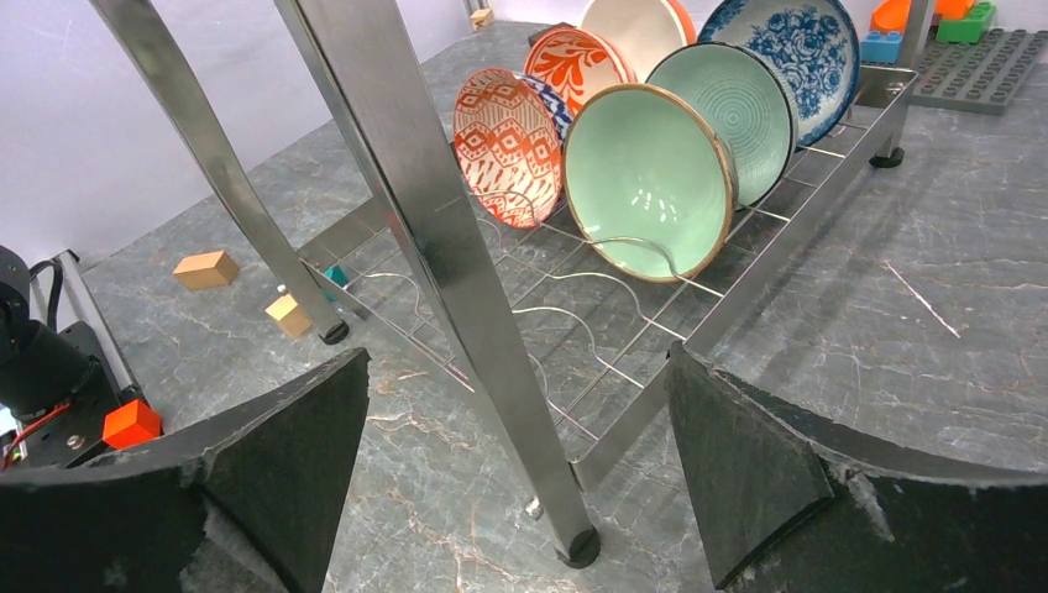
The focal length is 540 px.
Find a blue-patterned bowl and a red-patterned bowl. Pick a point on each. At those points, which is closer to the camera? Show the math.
Blue-patterned bowl: at (798, 33), depth ≈ 38.3 cm
Red-patterned bowl: at (507, 141), depth ≈ 43.9 cm
Compare the depths: 38.3 < 43.9
Closer: blue-patterned bowl
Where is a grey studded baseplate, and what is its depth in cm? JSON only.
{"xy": [973, 73], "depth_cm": 45.3}
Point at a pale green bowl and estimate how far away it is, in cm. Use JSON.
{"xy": [649, 167], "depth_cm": 32.7}
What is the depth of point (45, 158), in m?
0.627
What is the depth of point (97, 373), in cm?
45.8
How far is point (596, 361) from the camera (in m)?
0.353
